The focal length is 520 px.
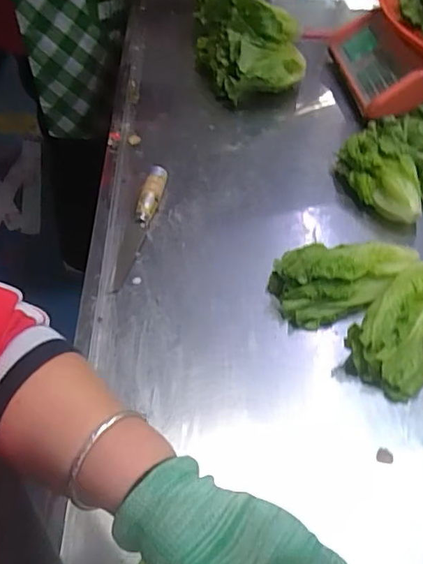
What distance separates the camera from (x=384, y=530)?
1.544 ft

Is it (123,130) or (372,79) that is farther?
(372,79)

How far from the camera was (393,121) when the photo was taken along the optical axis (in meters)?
0.73

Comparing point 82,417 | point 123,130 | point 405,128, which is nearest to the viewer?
point 82,417

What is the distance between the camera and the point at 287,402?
0.54 metres

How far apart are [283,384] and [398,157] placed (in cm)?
36.5

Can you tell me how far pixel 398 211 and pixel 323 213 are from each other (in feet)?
0.32

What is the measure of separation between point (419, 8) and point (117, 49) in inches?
24.62

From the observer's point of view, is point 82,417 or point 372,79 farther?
point 372,79

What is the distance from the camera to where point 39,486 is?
302 mm

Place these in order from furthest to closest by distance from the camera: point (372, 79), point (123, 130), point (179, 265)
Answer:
point (372, 79) > point (123, 130) > point (179, 265)

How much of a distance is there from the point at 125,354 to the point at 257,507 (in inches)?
12.77

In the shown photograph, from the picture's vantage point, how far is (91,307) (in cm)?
58.2

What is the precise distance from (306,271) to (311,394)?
0.452ft

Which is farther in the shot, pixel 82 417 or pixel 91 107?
pixel 91 107

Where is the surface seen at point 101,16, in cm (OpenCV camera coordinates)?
(-22.5, -54.5, 109.4)

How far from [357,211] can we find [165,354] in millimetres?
338

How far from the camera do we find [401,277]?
23.37 inches

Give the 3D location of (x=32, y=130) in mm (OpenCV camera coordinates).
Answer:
(-658, -556, 1965)

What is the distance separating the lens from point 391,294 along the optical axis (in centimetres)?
56.9

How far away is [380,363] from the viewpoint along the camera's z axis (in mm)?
523

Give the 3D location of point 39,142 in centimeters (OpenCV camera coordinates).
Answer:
(-63.1, -51.1, 195.5)

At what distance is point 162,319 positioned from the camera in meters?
0.59
